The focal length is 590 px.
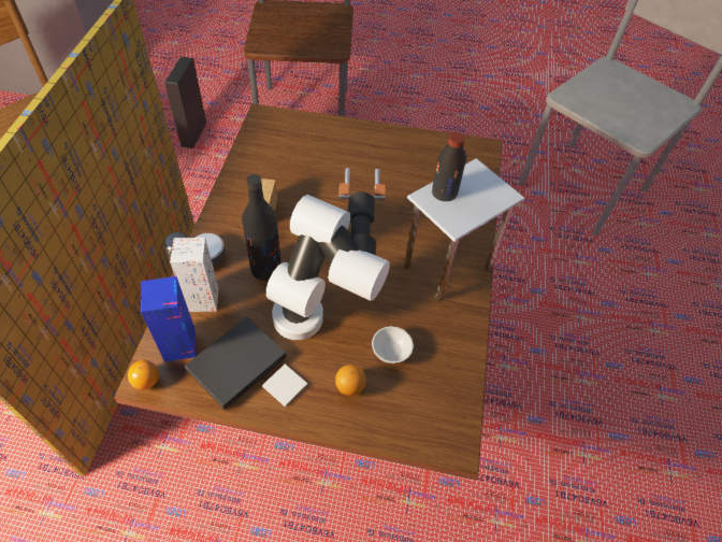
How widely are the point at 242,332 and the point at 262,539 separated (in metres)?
0.786

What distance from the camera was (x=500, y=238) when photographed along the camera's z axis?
136.6 cm

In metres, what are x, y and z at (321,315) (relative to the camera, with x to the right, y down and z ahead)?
(-0.089, 0.100, 1.327)

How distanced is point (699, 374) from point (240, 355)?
5.569 feet

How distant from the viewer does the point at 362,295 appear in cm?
118.3

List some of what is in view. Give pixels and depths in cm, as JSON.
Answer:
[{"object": "tile", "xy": [285, 385], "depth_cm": 124.9}, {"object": "bottle", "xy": [260, 231], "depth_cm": 127.2}, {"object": "box", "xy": [235, 362], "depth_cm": 125.6}]

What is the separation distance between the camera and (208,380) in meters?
1.229

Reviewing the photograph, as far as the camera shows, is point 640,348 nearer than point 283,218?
No

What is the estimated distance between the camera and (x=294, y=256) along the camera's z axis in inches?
48.15

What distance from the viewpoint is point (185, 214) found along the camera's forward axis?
224.9 centimetres

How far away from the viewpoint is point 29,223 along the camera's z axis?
1.329 m

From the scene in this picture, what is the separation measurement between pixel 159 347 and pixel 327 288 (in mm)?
407

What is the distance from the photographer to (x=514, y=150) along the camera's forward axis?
279.1cm

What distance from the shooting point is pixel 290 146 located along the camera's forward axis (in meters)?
1.698

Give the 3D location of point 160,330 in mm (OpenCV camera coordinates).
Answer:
(-404, 120, 1175)

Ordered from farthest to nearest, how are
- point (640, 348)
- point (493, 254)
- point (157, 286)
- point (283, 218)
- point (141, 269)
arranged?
point (640, 348), point (141, 269), point (283, 218), point (493, 254), point (157, 286)

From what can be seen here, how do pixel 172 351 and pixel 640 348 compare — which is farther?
pixel 640 348

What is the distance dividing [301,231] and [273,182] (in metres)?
0.349
